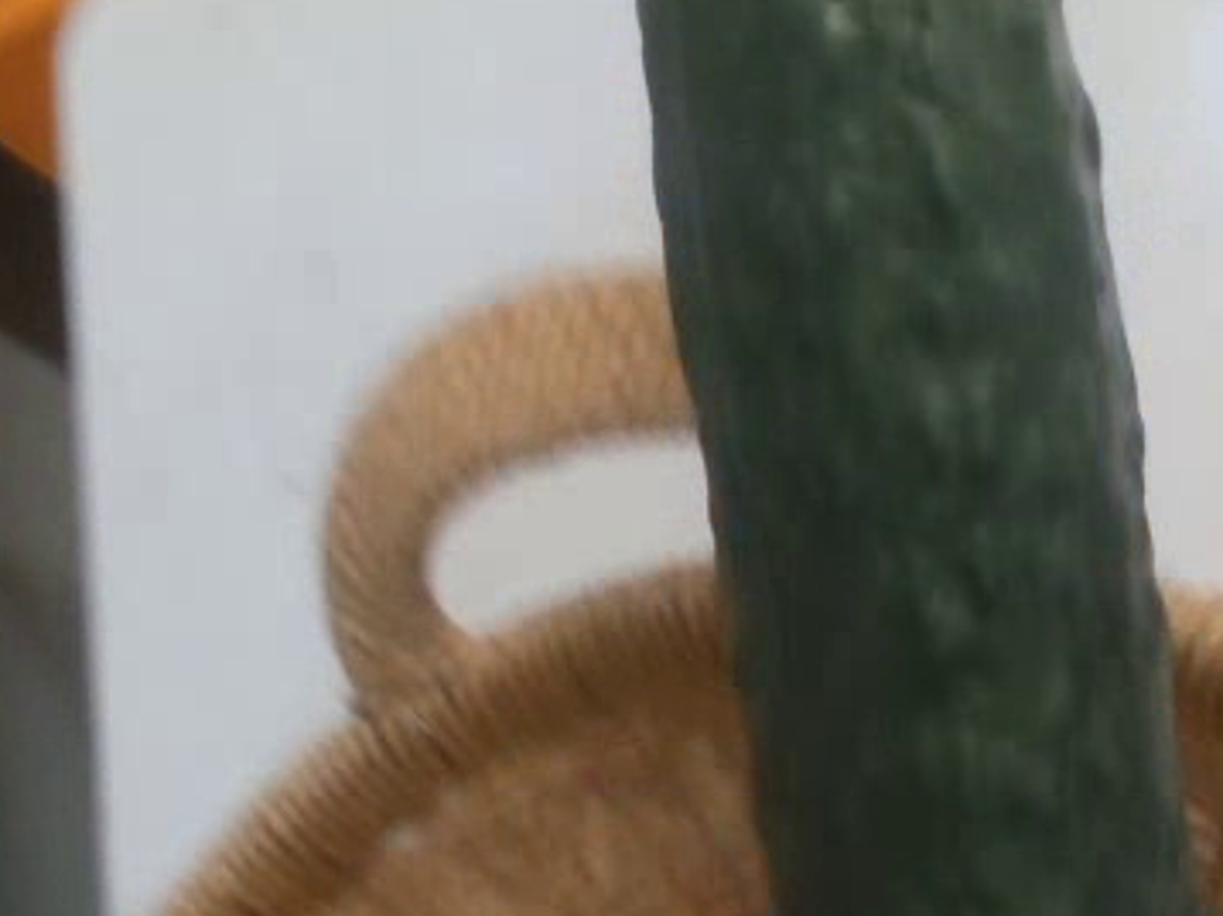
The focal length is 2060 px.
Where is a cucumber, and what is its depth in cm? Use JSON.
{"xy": [896, 319], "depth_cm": 13.8}
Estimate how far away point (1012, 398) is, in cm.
14.0
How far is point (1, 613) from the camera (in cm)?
76.3
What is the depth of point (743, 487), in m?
0.147
